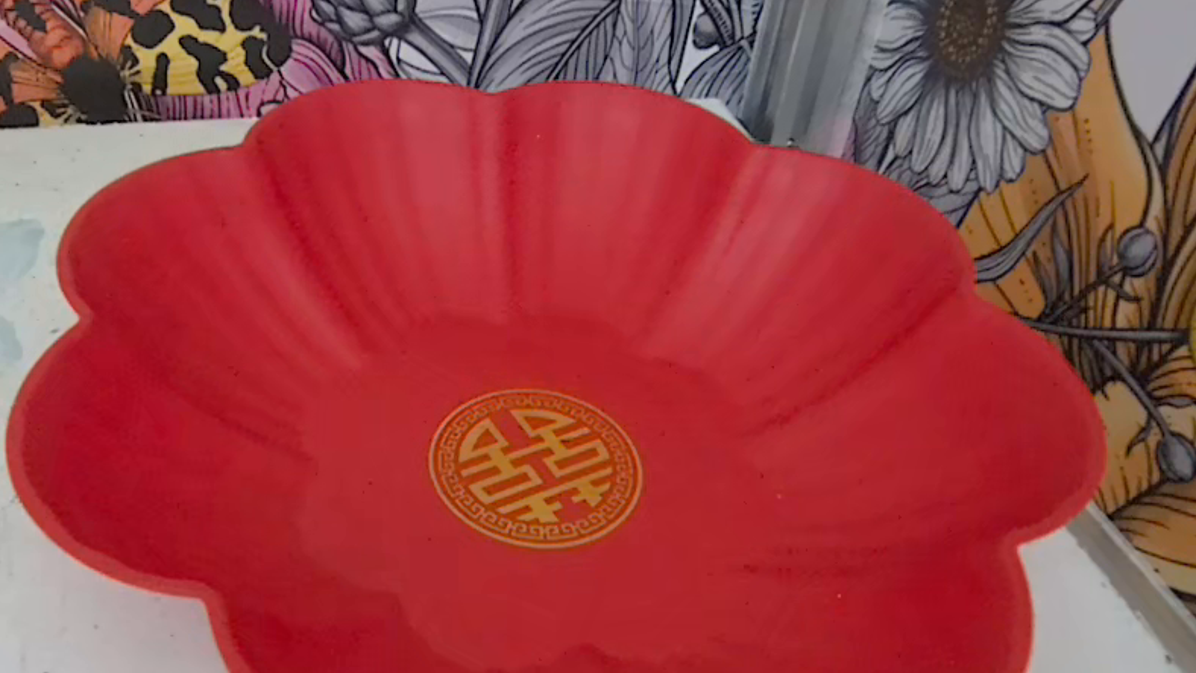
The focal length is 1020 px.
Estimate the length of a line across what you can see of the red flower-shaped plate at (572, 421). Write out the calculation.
Actual size ≈ 22.6 cm
Opposite edges: (59, 269), (1030, 634)
Apparent size = √((1030 − 59)² + (634 − 269)²) = 1037 px
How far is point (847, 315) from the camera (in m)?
0.297
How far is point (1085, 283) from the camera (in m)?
0.356
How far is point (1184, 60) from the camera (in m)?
0.312
